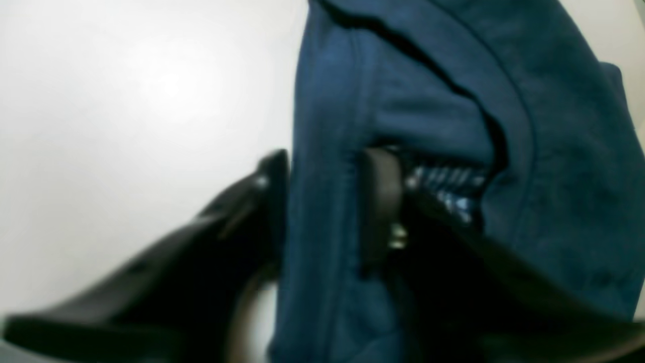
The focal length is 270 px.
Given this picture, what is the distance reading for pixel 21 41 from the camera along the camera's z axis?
0.080 meters

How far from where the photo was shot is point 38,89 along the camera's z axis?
3.16 inches

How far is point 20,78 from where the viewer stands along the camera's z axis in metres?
0.079

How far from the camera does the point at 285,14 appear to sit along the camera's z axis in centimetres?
10.6

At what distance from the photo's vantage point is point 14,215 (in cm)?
7.6

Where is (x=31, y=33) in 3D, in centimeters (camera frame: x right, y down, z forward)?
(-9.0, -4.6, 8.1)

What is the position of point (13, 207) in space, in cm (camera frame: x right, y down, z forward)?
(-9.0, 0.7, 7.6)

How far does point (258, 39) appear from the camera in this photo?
0.102 metres

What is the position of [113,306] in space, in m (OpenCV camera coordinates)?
(-0.038, 0.022, 0.048)

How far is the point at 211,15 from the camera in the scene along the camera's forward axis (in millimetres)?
97

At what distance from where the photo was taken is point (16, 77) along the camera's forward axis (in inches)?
3.09

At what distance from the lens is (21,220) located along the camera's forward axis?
0.077 m
